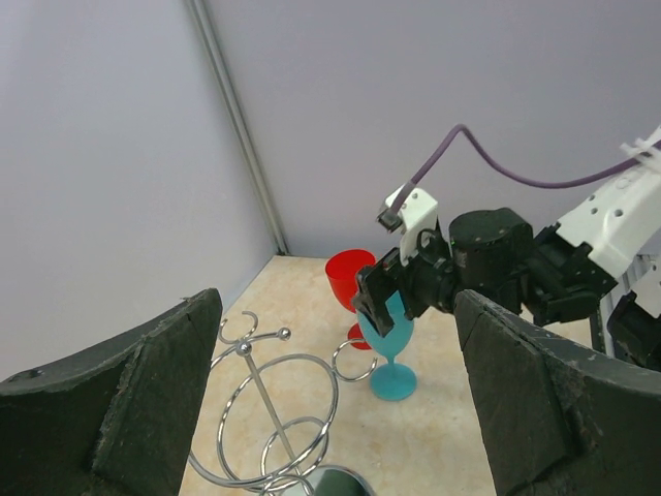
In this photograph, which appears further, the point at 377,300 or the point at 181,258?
the point at 181,258

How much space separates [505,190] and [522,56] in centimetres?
24.3

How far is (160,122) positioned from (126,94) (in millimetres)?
78

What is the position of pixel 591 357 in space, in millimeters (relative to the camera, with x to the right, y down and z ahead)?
(55, 23, 85)

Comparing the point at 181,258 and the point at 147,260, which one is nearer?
the point at 147,260

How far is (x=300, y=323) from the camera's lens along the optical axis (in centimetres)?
81.4

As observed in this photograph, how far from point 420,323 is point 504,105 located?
0.41m

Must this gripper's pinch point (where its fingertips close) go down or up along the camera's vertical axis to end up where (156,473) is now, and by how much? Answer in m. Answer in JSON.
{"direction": "down", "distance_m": 0.037}

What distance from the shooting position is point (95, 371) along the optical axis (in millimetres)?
77

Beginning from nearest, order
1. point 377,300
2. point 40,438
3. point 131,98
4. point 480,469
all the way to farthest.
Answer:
point 40,438
point 377,300
point 480,469
point 131,98

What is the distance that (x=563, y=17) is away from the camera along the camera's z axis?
0.59 metres

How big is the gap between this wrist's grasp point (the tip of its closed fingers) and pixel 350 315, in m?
0.66

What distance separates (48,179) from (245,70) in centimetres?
45.0

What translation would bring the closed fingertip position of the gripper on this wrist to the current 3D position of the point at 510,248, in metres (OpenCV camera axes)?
(0.155, -0.019, 0.210)

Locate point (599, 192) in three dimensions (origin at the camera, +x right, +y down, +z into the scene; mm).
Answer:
(251, -53, 380)

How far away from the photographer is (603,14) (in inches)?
22.65

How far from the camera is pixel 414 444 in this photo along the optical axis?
55.3cm

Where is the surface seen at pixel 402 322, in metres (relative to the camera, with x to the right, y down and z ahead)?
(0.086, 0.096, 0.521)

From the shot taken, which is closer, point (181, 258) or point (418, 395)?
point (418, 395)

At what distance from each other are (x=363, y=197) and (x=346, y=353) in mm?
369

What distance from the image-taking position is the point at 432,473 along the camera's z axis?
51.5 cm

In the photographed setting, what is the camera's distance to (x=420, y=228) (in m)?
0.43

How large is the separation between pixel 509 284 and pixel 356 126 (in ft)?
1.80

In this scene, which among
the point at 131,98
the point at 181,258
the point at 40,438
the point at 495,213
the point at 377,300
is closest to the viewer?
the point at 40,438

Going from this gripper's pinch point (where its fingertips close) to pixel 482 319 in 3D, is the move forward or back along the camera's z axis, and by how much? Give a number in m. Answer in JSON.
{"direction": "back", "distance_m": 0.028}

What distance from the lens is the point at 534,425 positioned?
0.09m

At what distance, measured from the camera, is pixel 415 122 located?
77.5 cm
